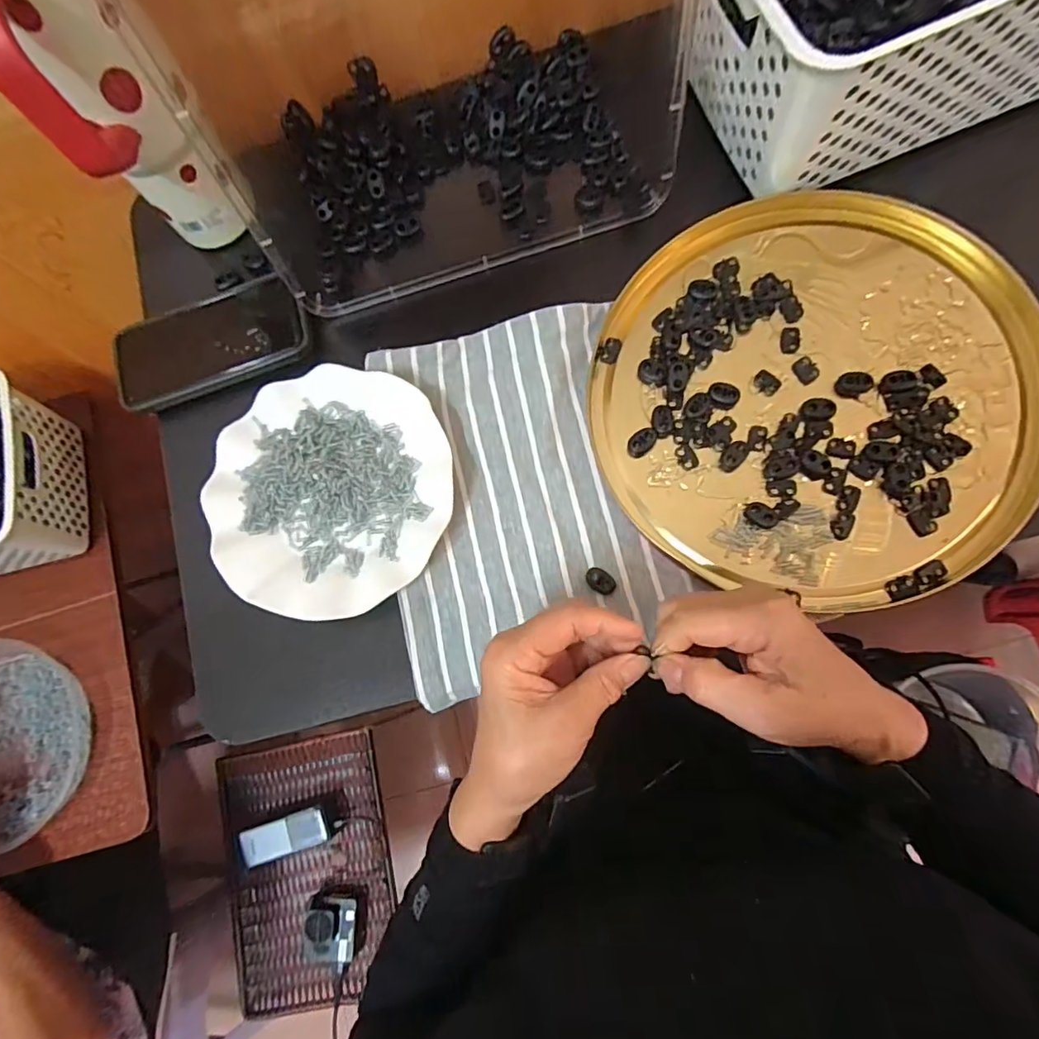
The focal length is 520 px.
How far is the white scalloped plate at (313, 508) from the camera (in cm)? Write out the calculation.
Edge pixels: (327, 363), (327, 621)
Real span ≈ 18.9 cm
Apparent span = 621 - 363 = 258 px
Distance = focal length × real span / apparent span = 520 × 18.9 / 258 = 38.1 cm
